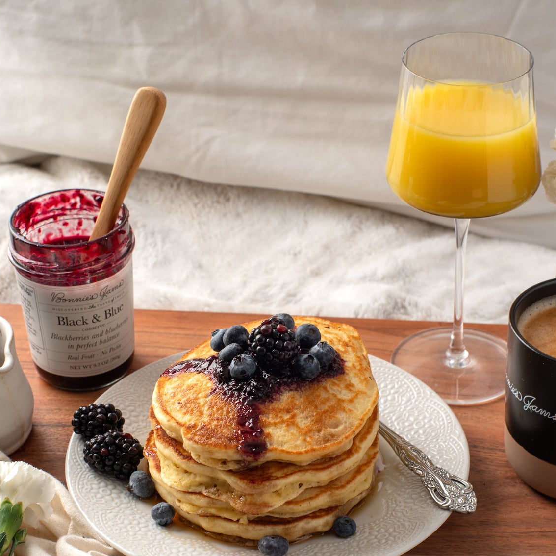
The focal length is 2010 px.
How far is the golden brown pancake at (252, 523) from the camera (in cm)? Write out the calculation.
Edges: (145, 456), (372, 483)
Real size ~ 11.5 cm
Size in the image = sqrt((372 - 145)**2 + (483 - 456)**2) = 229 px
Distance from the camera = focal length * real size / size in the image = 2010 * 11.5 / 229 = 100.9 cm
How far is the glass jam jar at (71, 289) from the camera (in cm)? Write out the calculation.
Edges: (71, 189), (71, 389)
Real size ~ 11.1 cm
Size in the image = 389 - 189 = 200 px
Distance from the camera = focal length * real size / size in the image = 2010 * 11.1 / 200 = 111.6 cm
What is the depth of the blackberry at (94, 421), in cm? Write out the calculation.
Edges: (72, 425), (121, 413)
Real size ~ 2.7 cm
Size in the image = sqrt((121 - 72)**2 + (425 - 413)**2) = 50 px
Distance from the camera = focal length * real size / size in the image = 2010 * 2.7 / 50 = 108.5 cm
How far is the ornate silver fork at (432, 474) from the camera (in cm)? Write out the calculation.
Edges: (379, 432), (476, 499)
Real size ~ 6.1 cm
Size in the image = sqrt((476 - 379)**2 + (499 - 432)**2) = 118 px
Distance from the camera = focal length * real size / size in the image = 2010 * 6.1 / 118 = 103.9 cm
